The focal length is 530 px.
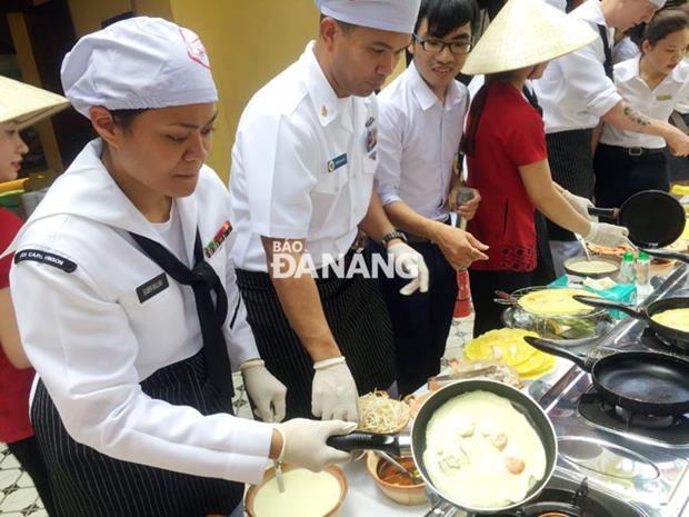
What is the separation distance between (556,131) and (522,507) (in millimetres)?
2359

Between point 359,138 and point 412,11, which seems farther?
point 359,138

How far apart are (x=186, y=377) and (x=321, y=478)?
358 mm

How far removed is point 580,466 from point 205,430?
2.28 ft

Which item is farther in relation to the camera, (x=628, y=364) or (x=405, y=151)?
(x=405, y=151)

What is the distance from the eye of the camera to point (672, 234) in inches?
73.7

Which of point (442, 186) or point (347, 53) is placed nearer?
point (347, 53)

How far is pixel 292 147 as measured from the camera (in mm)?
1339

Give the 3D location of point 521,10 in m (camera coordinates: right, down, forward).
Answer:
(0.65, -0.91, 1.96)

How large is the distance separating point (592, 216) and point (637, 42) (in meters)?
1.80

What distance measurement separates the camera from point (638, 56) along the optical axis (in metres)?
3.11

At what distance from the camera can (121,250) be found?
966 mm

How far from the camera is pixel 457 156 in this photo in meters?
2.14

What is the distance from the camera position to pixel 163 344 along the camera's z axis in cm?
106

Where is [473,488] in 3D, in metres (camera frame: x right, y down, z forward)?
(0.21, 0.38, 0.86)

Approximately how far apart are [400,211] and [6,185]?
359cm

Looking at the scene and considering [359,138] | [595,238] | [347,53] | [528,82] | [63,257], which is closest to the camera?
[63,257]

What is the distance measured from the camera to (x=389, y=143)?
202cm

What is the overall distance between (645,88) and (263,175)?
8.81 ft

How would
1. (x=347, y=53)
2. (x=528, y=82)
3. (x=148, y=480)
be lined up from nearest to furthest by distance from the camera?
(x=148, y=480)
(x=347, y=53)
(x=528, y=82)

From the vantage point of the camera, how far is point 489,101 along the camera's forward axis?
194 centimetres

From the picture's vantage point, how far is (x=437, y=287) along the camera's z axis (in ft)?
7.11

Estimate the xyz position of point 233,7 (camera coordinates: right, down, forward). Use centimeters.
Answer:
(-90, -205, 432)
